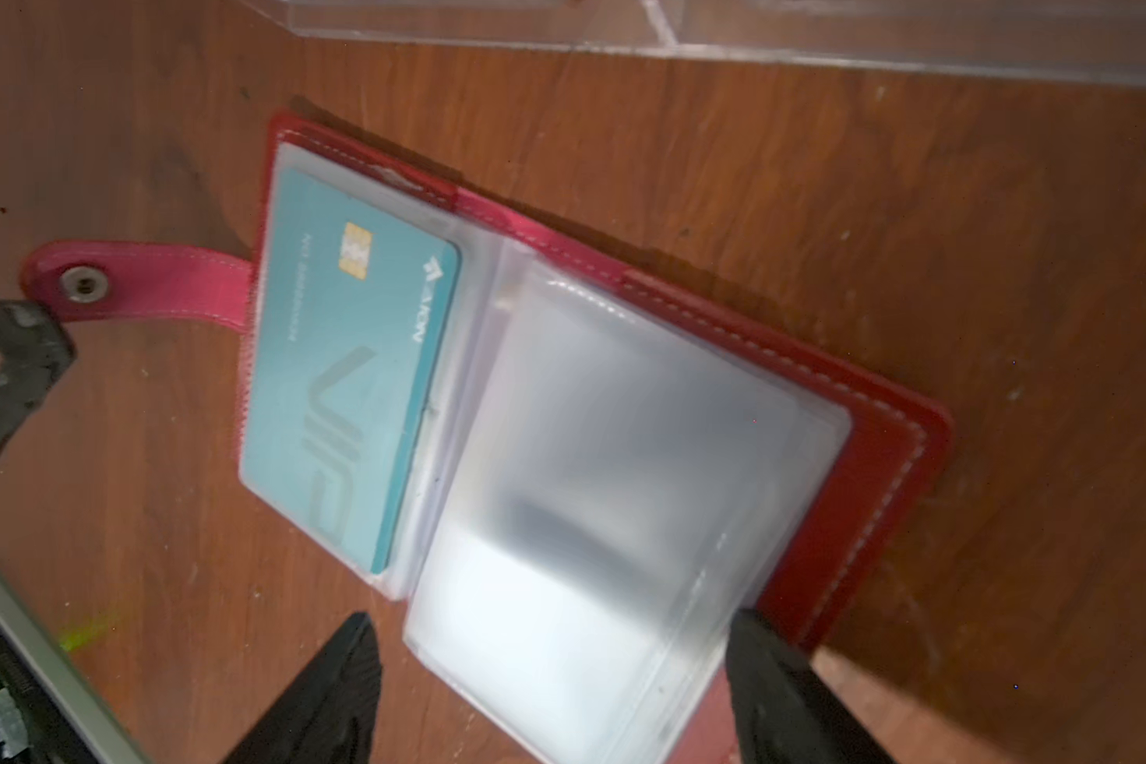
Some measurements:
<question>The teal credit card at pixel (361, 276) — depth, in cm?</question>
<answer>12.0 cm.</answer>
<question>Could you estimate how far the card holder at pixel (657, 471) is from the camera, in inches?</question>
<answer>3.8 in.</answer>
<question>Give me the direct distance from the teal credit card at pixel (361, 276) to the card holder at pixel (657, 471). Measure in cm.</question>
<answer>7.6 cm.</answer>
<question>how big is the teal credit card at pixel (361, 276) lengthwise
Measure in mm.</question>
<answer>85 mm.</answer>
